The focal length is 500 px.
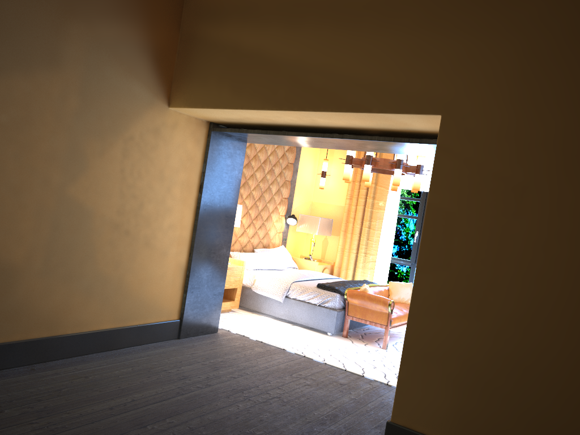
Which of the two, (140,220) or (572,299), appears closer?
(572,299)

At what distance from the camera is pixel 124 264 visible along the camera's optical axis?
14.4ft

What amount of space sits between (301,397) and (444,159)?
7.05ft

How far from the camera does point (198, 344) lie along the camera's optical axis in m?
4.98

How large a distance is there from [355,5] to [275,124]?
4.31 ft

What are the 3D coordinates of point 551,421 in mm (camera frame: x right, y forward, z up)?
(1446, 2779, -1071)

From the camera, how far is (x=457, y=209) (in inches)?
123

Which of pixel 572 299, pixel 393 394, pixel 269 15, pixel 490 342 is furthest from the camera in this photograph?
pixel 393 394

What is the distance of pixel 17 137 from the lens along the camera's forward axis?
3463 mm

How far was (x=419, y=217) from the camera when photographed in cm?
838

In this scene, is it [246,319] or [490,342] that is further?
[246,319]

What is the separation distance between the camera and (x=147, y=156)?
442 centimetres

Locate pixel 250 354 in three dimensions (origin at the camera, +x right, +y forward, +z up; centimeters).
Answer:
(-39, 493, -124)

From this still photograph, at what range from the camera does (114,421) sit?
10.1 ft

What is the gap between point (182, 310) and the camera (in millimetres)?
5054

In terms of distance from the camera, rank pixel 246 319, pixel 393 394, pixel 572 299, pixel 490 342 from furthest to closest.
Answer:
pixel 246 319 > pixel 393 394 > pixel 490 342 > pixel 572 299

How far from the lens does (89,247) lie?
4.07m

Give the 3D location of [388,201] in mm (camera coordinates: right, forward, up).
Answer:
(1621, 8285, 431)

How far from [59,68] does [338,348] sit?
12.9ft

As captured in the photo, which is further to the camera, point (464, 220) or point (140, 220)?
point (140, 220)

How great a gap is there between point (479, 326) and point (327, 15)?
95.5 inches

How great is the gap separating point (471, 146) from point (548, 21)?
2.65ft

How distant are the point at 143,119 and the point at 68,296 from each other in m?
1.60
